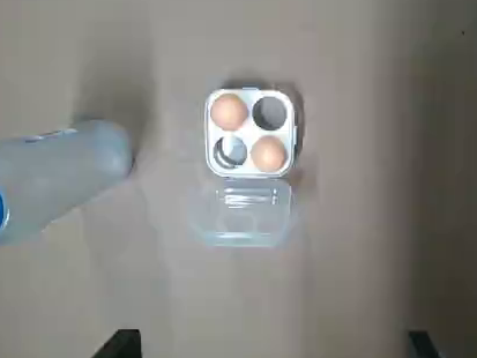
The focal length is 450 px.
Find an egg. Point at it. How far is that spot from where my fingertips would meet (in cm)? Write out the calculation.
Where the fingertips would meet: at (276, 337), depth ≈ 15.6 cm
Egg: at (229, 112), depth ≈ 50.0 cm
Ahead = object depth - fingertip depth = 50.0 - 15.6 = 34.4 cm
Right of the fingertips ≈ -7.0 cm
Down from the fingertips ≈ -14.0 cm
Total distance = √(ahead² + right² + down²) = √(34.4² + (-7.0)² + (-14.0)²) = 37.8 cm
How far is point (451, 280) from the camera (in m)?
0.592
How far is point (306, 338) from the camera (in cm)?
62.0
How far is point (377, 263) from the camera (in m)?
0.589
